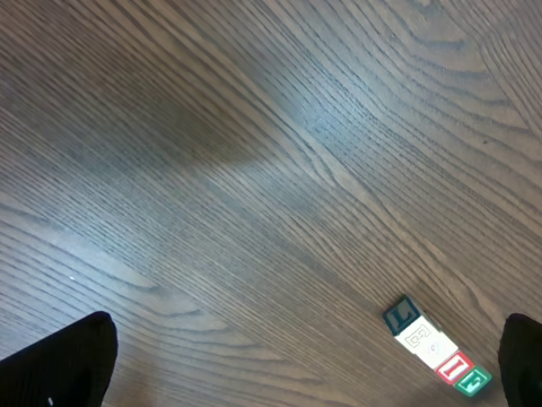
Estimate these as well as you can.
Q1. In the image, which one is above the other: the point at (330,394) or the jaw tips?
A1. The jaw tips.

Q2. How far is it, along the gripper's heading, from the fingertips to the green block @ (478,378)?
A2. 166 mm.

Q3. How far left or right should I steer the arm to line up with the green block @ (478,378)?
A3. 165 mm to the right.

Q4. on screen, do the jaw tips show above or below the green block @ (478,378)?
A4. Above.

